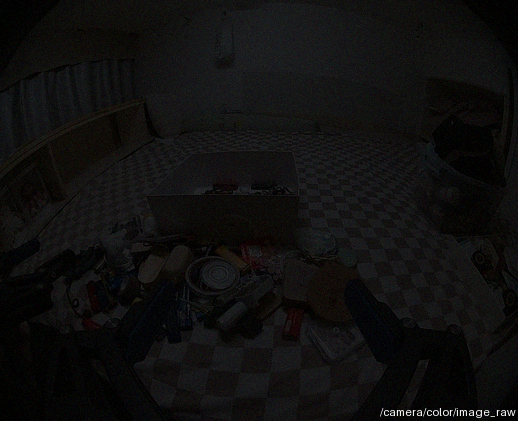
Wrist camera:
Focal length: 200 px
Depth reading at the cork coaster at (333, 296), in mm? 267 millimeters
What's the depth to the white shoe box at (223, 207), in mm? 360 millimeters
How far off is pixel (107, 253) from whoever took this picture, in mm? 315 millimeters
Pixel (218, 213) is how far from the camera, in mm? 368 millimeters
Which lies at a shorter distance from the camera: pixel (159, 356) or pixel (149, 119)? Pixel (159, 356)
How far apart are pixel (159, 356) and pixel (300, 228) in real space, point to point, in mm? 380 millimeters
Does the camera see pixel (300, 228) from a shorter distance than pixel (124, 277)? No
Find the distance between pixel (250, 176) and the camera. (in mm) 595 millimeters
